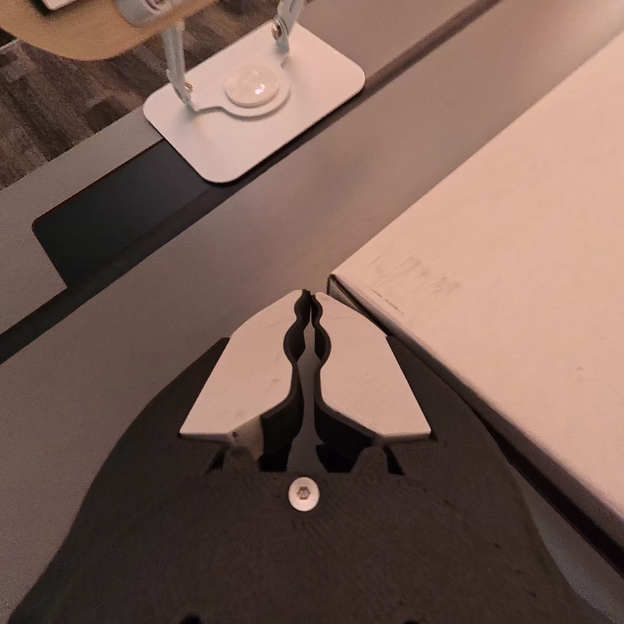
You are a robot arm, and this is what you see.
The distance between the lens and pixel (287, 22) is 0.290 meters.
Looking at pixel (527, 580) and pixel (204, 196), the one further back is pixel (204, 196).
When pixel (270, 457) and pixel (474, 376) are compared by distance to the camera, the closer is pixel (474, 376).
Looking through the camera, pixel (139, 211) is about 0.269 meters away.
From the look of it, pixel (30, 574) is 0.184 meters from the camera.
Measured in 3D, the distance from pixel (30, 574) to pixel (287, 22) is 0.543 meters.
